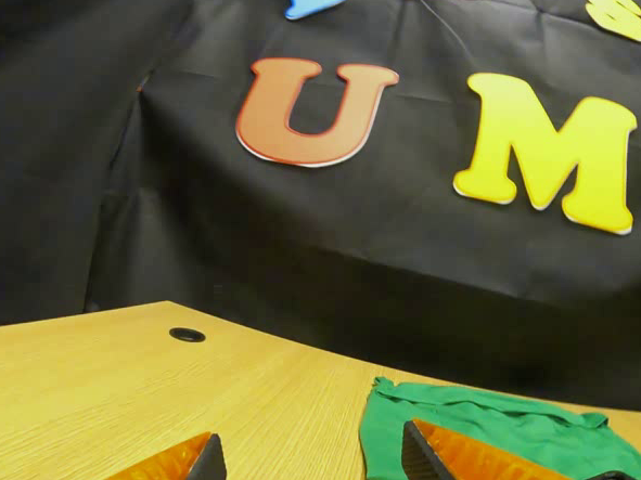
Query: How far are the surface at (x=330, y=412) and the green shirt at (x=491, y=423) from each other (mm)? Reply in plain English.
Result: Straight-line distance, the surface at (x=330, y=412) to the green shirt at (x=491, y=423): 184 millimetres.
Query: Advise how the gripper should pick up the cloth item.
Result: Pinch a raised fold gently.
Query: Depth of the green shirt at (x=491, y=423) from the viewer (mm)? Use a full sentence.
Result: The distance from the camera to the green shirt at (x=491, y=423) is 296 millimetres.
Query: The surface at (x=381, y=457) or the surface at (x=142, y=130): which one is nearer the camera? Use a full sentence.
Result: Weighing the surface at (x=381, y=457) against the surface at (x=142, y=130) for camera distance, the nearer is the surface at (x=381, y=457).
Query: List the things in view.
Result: In view are a wooden table, a folded green cloth, a black disc, a black backdrop with colorful letters, and orange and black gripper fingers.
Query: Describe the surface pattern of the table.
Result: The table has a light yellowish-brown wood grain pattern.
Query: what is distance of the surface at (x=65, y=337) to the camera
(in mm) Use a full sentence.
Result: The surface at (x=65, y=337) lies at roughly 277 millimetres from the camera.
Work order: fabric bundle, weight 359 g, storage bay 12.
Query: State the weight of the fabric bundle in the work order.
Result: 359 g
